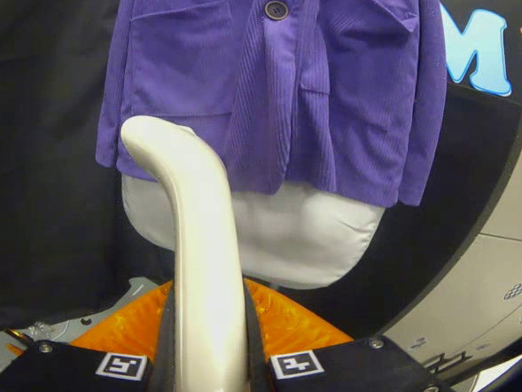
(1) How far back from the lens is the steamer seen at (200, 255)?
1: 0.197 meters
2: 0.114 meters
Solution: 2: 0.114 meters
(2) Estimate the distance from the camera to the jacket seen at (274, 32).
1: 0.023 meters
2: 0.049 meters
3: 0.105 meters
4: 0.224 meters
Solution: 4: 0.224 meters
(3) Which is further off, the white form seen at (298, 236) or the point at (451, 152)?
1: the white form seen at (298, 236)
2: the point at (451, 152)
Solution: 2: the point at (451, 152)
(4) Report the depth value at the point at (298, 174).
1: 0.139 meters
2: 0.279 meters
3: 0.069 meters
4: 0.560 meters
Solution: 2: 0.279 meters
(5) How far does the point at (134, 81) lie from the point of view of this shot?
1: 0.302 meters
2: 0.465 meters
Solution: 1: 0.302 meters
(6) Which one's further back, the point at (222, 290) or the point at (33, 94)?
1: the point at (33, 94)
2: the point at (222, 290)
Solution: 1: the point at (33, 94)
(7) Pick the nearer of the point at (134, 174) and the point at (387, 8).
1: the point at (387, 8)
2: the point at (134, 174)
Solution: 1: the point at (387, 8)
